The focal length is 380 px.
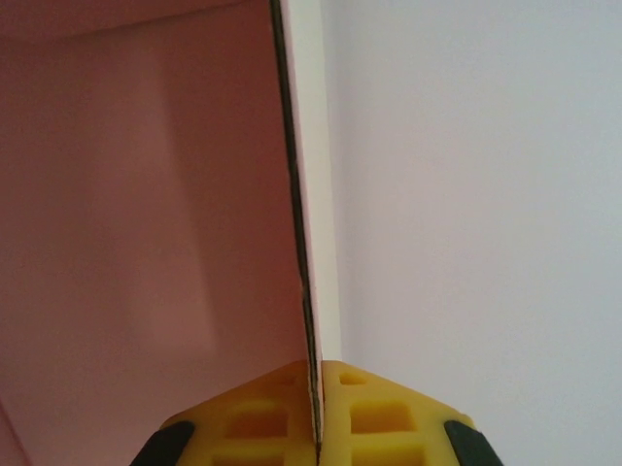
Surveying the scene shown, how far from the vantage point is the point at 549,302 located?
42.9 centimetres

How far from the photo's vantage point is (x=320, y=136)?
1.356 feet

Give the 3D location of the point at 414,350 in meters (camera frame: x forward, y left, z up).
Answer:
(0.513, -0.138, -0.161)

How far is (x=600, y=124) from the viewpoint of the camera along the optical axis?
14.40 inches

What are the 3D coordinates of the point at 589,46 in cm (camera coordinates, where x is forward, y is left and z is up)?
(35.2, -25.9, 17.5)

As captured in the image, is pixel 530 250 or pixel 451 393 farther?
pixel 451 393

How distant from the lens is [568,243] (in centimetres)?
40.5

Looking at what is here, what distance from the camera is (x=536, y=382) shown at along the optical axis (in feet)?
1.510

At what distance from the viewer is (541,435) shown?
47.6cm

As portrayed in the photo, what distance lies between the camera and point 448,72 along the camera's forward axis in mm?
403

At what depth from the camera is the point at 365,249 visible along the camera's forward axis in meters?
0.498

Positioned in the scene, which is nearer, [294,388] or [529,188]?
[294,388]

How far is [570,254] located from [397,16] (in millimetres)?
319

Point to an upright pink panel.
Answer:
[146, 193]

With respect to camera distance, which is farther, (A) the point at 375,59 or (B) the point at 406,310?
(B) the point at 406,310

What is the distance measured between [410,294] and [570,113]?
0.871 feet

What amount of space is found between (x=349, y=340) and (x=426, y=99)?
1.101 ft

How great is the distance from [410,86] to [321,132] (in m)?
0.113
